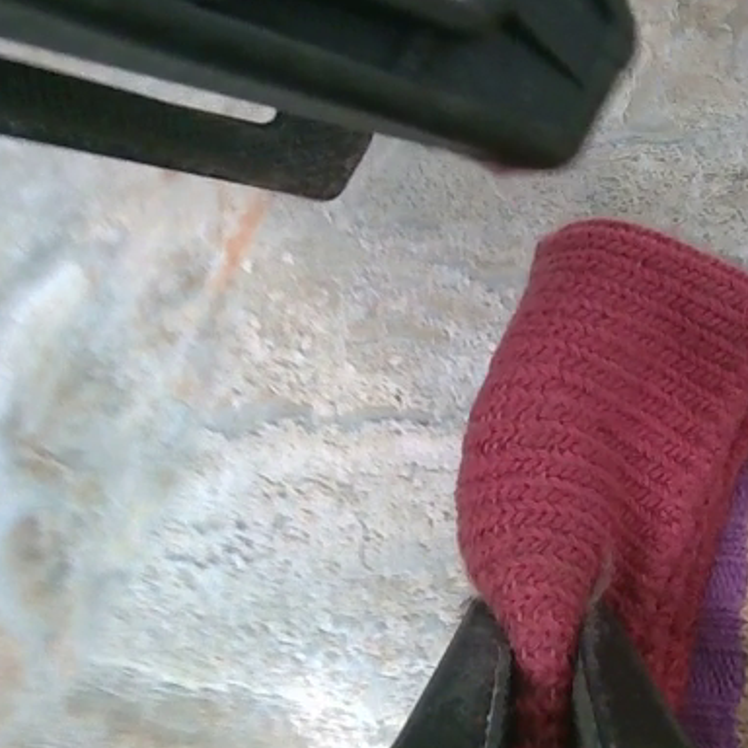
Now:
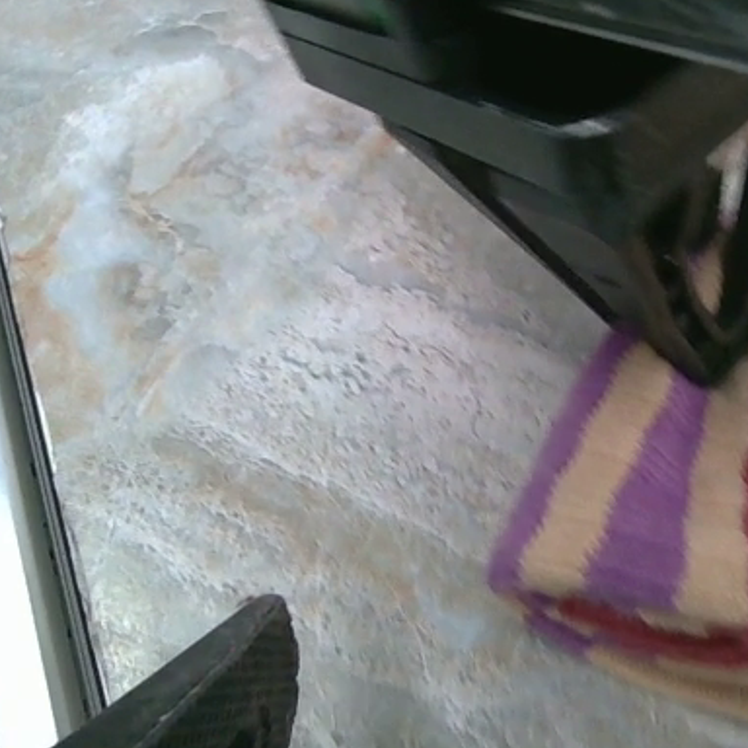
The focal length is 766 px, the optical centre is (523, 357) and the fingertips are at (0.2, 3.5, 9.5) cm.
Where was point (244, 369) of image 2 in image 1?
[136, 586]
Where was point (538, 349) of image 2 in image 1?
[418, 431]
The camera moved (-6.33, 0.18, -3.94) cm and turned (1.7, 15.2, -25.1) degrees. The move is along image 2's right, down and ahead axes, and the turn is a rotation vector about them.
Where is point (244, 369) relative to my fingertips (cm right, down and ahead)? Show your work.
In image 1: (136, 586)
Lens distortion: small
Corrected for the turn = (136, 586) rotated by (-1.7, -15.2, 25.1) degrees = (-252, 384)
Disparity in x = -252 - 244 = -496 px
Pixels from centre = -252 - 523 = -775 px
Depth = (focal length * move right - pixels from centre * move ahead) / disparity = (766 * (-6.33) - (-775) * (-3.94)) / (-496) = (-4848.78 - 3053.5) / (-496) = -7902.28 / (-496) = 15.9 cm
Right of the camera = (x - centre x) * depth / focal length = (244 - 523) * 15.9 / 766 = -5.8 cm
Down from the camera = (y - centre y) * depth / focal length = (369 - 357) * 15.9 / 766 = 0.2 cm
Offset = (right, down, depth) - fingertips = (-5.8, 0.2, 15.9) - (0.2, 3.5, 9.5) = (-6.0, -3.3, 6.4) cm
Is that point where the fingertips would close? no
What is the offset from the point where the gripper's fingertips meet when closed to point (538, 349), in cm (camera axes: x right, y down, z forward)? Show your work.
In image 1: (418, 431)
Lens distortion: small
Corrected for the turn = (418, 431) rotated by (-1.7, -15.2, 25.1) degrees = (175, 358)
Disparity in x = 175 - 538 = -363 px
Pixels from centre = 175 - 523 = -348 px
Depth = (focal length * move right - pixels from centre * move ahead) / disparity = (766 * (-6.33) - (-348) * (-3.94)) / (-363) = (-4848.78 - 1371.12) / (-363) = -6219.9 / (-363) = 17.1 cm
Right of the camera = (x - centre x) * depth / focal length = (538 - 523) * 17.1 / 766 = 0.3 cm
Down from the camera = (y - centre y) * depth / focal length = (349 - 357) * 17.1 / 766 = -0.2 cm
Offset = (right, down, depth) - fingertips = (0.3, -0.2, 17.1) - (0.2, 3.5, 9.5) = (0.1, -3.7, 7.6) cm
Is that point where the fingertips would close? no
